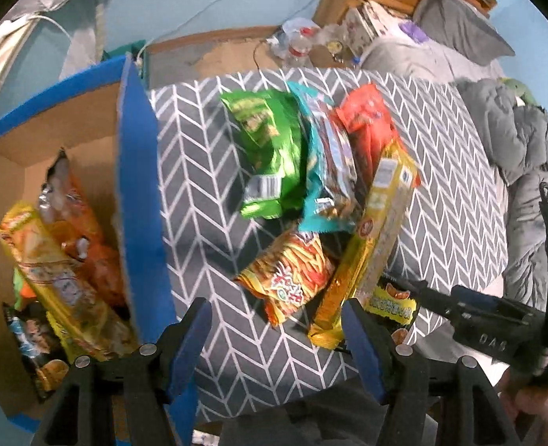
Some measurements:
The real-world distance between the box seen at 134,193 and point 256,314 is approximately 15 centimetres.
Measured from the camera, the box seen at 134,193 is 14 centimetres away.
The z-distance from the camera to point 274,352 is 22 centimetres.
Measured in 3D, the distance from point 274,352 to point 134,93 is 26 centimetres.
